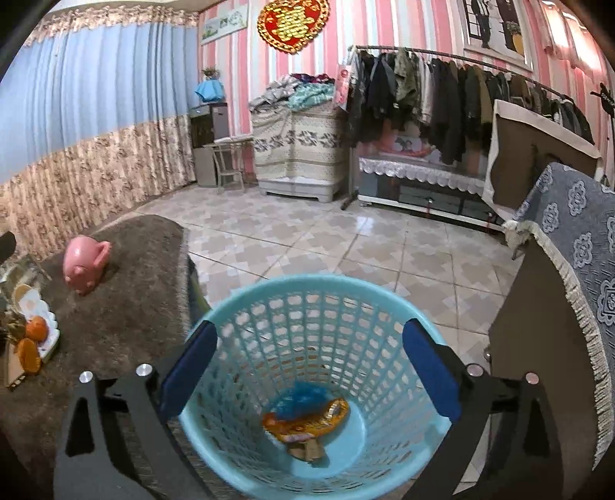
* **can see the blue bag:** yes
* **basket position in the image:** 246,307
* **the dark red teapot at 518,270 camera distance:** not in view
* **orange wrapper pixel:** 307,420
